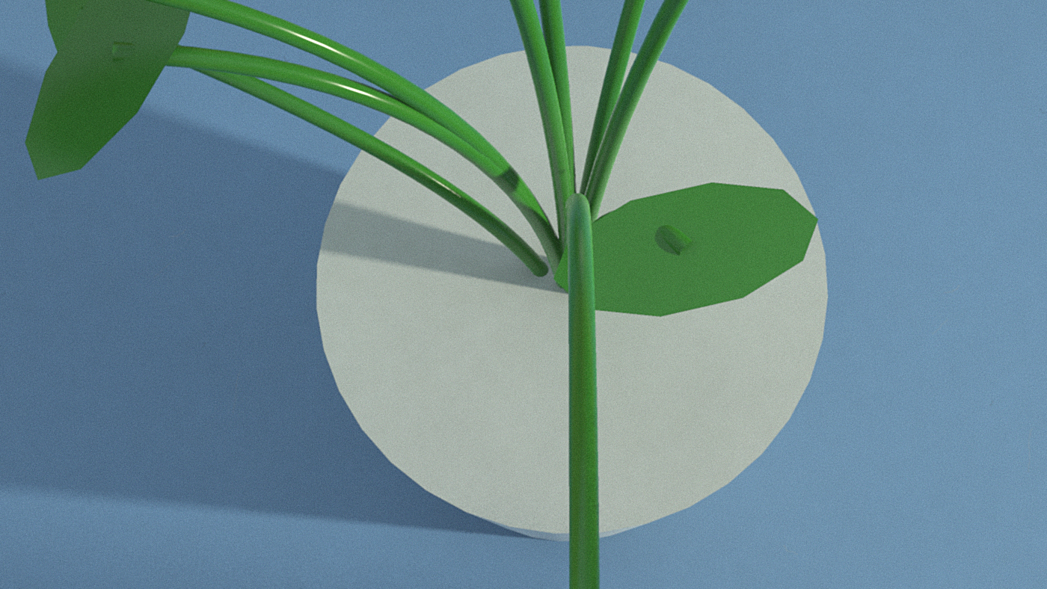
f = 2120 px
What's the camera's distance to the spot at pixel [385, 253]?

510 mm

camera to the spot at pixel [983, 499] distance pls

602 mm

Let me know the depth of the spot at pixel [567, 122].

421 mm

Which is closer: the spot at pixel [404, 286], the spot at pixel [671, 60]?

The spot at pixel [404, 286]

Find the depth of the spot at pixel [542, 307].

505 mm

